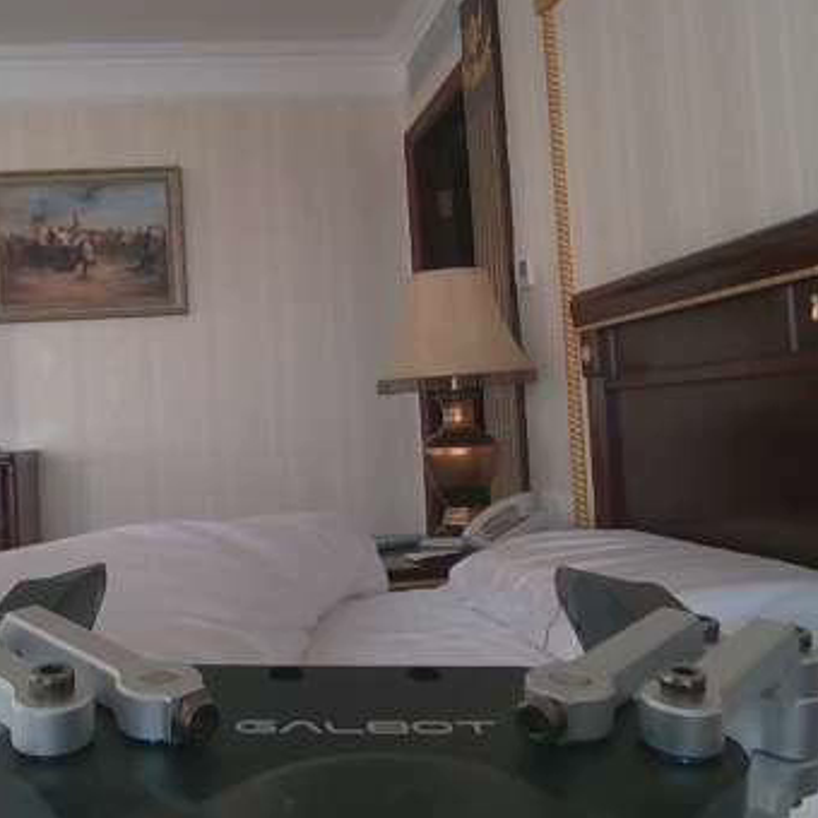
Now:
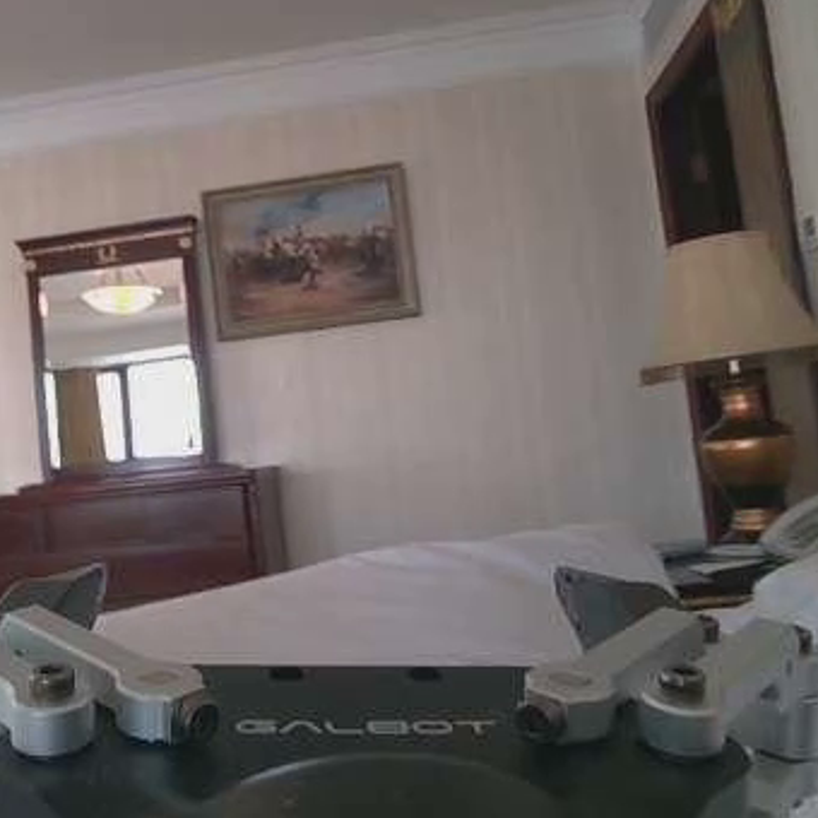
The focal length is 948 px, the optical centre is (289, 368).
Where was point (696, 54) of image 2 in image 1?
[448, 105]
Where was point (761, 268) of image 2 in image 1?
[482, 300]
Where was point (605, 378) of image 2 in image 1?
[350, 385]
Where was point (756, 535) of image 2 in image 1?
[460, 529]
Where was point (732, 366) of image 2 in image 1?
[452, 384]
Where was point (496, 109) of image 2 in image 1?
[272, 127]
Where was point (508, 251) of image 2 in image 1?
[273, 261]
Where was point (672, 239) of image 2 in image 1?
[416, 267]
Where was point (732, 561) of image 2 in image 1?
[438, 551]
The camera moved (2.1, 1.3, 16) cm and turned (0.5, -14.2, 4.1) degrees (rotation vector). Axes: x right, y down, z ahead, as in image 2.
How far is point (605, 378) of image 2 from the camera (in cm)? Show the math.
Match in image 1: (350, 385)
Lens distortion: small
With the camera's turn undone = (350, 385) rotated by (-0.5, 14.2, -4.1) degrees = (596, 381)
Parallax in x = 596 - 605 = -9 px, too small to triangulate
Depth: about 337.2 cm
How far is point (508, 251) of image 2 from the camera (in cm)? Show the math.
Match in image 1: (273, 261)
Lens distortion: small
With the camera's turn undone = (273, 261) rotated by (-0.5, 14.2, -4.1) degrees = (504, 260)
Parallax in y = 260 - 251 = 9 px, too small to triangulate
Depth: about 345.5 cm
